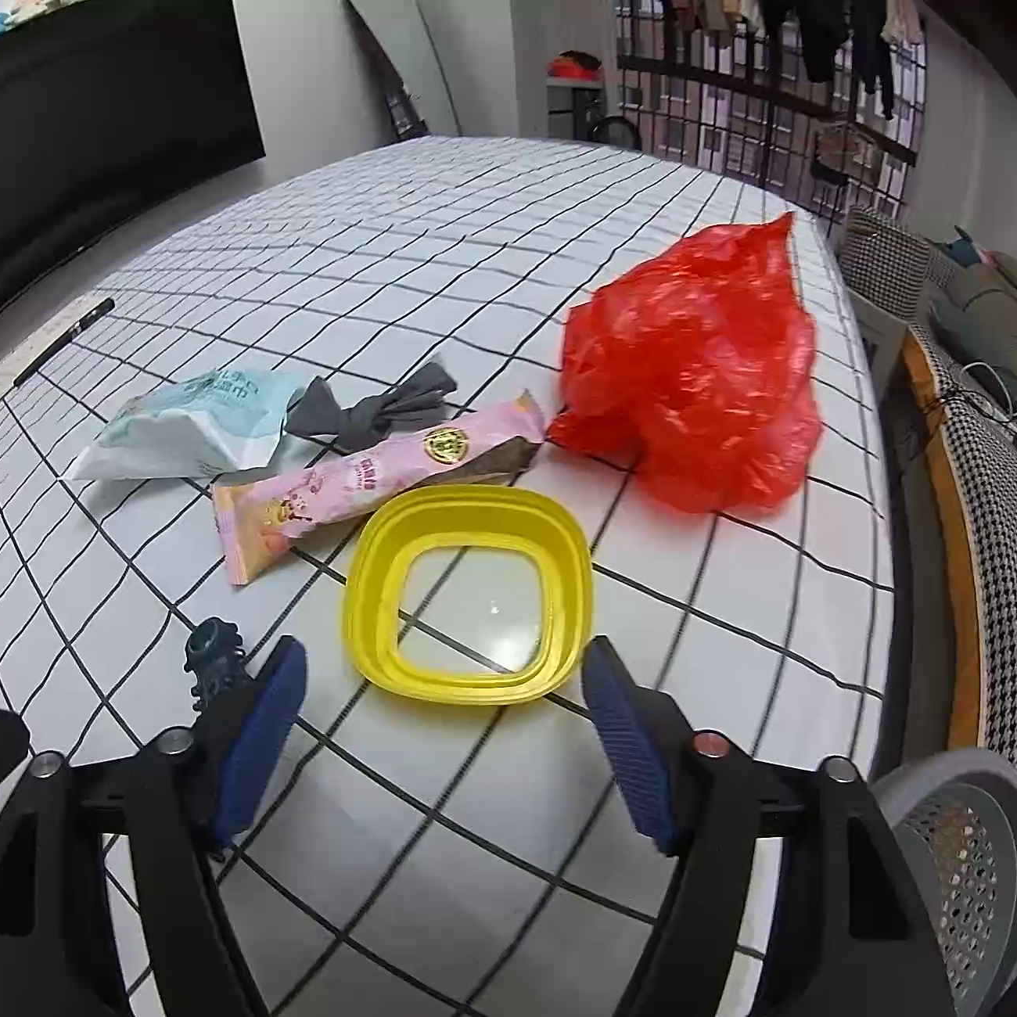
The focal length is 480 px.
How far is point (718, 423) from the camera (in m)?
0.130
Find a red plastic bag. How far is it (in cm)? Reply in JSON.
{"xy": [686, 361], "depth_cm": 13.0}
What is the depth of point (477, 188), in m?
0.447
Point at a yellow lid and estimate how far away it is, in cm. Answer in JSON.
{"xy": [422, 520], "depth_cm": 16.4}
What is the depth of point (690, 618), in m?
0.142
